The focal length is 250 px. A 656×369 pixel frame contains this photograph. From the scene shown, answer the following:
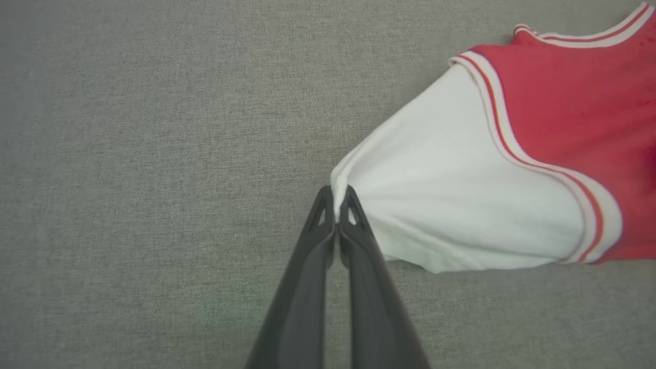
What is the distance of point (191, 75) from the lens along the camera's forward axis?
0.558 ft

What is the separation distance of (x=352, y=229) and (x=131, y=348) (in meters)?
0.137

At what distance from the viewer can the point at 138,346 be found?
12.2 centimetres

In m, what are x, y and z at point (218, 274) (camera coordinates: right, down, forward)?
(-0.059, 0.053, 0.132)

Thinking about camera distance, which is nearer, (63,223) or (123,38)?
(63,223)

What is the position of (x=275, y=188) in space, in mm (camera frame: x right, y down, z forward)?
(-30, 7, 146)

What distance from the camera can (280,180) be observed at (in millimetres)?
147

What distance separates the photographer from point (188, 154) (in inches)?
5.97

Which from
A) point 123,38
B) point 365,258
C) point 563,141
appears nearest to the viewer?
point 365,258

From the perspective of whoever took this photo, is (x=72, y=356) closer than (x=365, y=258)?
No

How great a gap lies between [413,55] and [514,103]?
7.3cm

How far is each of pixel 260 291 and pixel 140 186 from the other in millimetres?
94

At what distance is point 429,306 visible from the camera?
0.131 meters

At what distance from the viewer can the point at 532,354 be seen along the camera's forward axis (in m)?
0.126

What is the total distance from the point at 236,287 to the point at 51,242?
113mm

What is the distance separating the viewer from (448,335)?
0.418ft

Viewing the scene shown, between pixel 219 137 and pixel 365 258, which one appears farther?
pixel 219 137

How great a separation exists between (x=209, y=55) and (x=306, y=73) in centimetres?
7.2

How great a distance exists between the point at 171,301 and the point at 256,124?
110 millimetres

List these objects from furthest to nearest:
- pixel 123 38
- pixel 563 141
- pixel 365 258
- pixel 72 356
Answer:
pixel 123 38, pixel 563 141, pixel 72 356, pixel 365 258

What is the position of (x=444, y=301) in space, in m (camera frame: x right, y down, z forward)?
(0.062, 0.067, 0.131)

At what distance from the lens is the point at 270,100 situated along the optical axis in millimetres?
164

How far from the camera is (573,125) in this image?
156mm
